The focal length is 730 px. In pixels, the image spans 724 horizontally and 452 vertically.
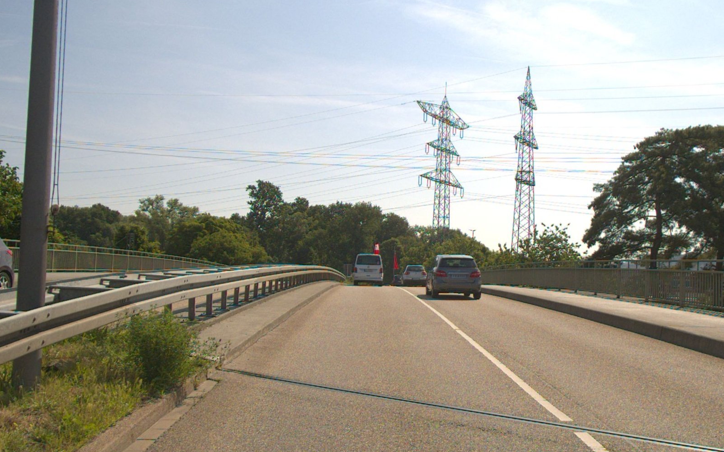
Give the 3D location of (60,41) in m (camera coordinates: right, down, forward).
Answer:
(-2.39, -1.40, 5.97)

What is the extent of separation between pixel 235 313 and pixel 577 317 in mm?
8101

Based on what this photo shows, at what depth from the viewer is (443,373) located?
8.60 metres

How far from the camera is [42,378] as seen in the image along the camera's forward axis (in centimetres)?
605

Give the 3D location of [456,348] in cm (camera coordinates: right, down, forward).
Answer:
(142, 177, 1100)

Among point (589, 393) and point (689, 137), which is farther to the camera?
point (689, 137)

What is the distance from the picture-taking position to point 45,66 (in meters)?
5.84

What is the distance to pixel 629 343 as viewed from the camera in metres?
11.9

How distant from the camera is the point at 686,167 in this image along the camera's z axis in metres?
33.5

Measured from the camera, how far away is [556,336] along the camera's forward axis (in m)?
12.9

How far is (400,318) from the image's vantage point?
625 inches

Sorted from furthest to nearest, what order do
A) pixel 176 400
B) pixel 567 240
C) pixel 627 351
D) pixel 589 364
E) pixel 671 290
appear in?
pixel 567 240 → pixel 671 290 → pixel 627 351 → pixel 589 364 → pixel 176 400

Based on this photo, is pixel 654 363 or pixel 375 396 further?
pixel 654 363

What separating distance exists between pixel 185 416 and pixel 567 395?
12.4 ft

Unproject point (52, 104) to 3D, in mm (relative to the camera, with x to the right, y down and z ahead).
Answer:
(-2419, -907, 5887)

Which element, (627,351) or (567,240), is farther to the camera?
(567,240)

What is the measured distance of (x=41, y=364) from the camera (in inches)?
250

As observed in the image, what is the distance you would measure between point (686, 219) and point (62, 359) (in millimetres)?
32897

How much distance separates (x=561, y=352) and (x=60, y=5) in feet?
26.1

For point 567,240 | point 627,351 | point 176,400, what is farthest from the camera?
point 567,240

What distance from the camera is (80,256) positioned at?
3550 cm

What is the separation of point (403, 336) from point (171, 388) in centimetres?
621

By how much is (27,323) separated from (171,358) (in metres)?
1.80
